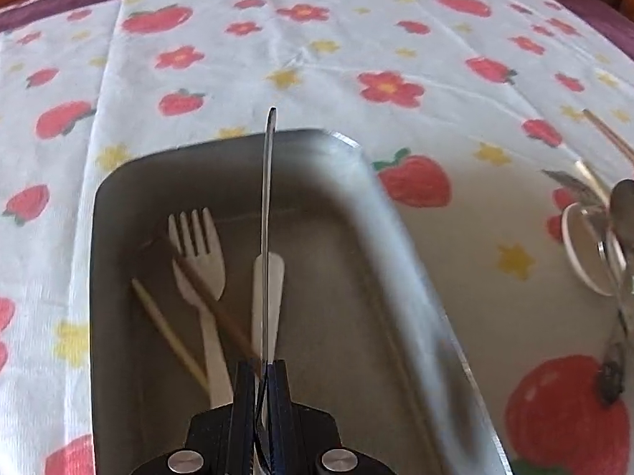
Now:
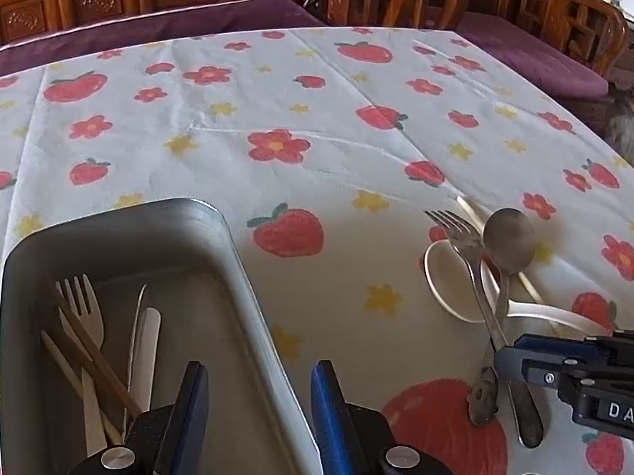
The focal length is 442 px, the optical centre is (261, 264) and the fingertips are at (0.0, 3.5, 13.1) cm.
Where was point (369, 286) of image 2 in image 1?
[500, 245]
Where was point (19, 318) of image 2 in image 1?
[112, 258]
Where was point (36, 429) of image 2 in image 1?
[130, 394]
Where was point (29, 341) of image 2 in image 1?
[121, 287]
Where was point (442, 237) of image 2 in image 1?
[570, 200]
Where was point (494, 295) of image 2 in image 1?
[619, 268]
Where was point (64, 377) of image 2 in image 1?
[159, 332]
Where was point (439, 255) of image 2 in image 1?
[571, 218]
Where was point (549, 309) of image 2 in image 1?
out of view
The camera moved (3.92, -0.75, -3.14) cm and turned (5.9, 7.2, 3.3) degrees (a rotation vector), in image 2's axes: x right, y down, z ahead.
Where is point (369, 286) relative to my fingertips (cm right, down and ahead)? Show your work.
Same point in image 1: (500, 245)
Lens distortion: too large to triangulate
Depth ≈ 27.1 cm
Right of the camera ≈ 6.8 cm
Down from the camera ≈ 1.4 cm
From the fingertips = (right, down, depth) − fingertips = (6.8, 1.4, 27.1) − (0.0, 3.5, 13.1) = (6.8, -2.1, 14.0) cm
Between the fingers? no
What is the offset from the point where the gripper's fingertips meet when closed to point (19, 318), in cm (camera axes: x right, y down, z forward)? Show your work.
Same point in image 1: (112, 258)
Lens distortion: too large to triangulate
Depth ≈ 20.6 cm
Right of the camera ≈ -12.7 cm
Down from the camera ≈ 2.8 cm
From the fingertips = (right, down, depth) − fingertips = (-12.7, 2.8, 20.6) − (0.0, 3.5, 13.1) = (-12.7, -0.7, 7.5) cm
Between the fingers? no
